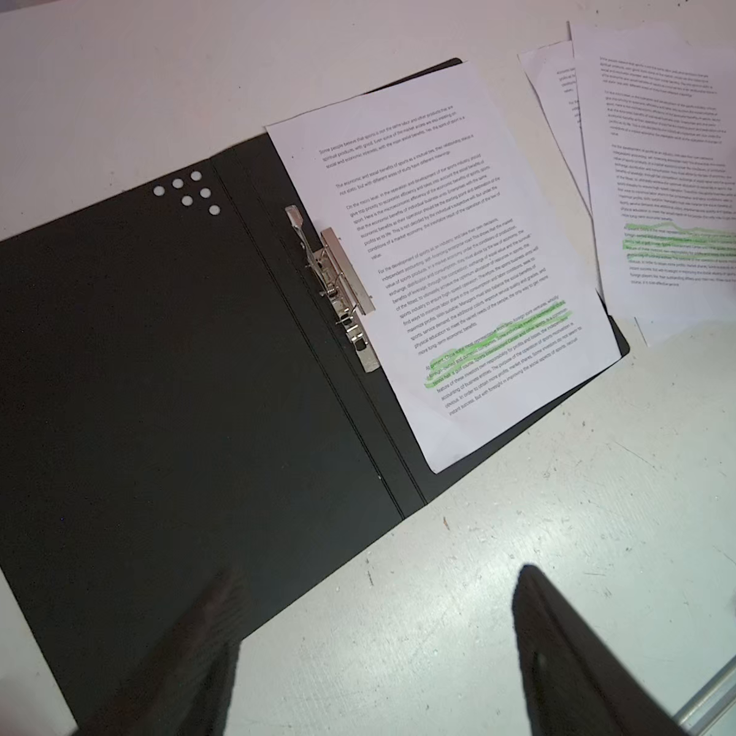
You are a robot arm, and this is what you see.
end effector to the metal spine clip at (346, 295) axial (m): 0.259
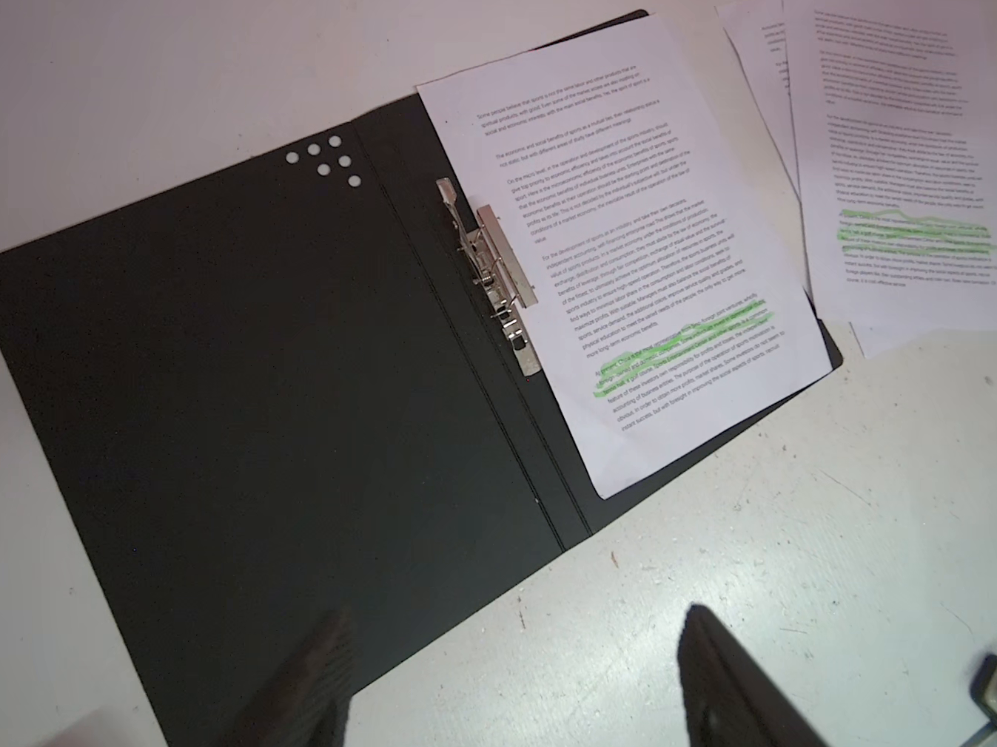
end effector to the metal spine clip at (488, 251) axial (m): 0.277
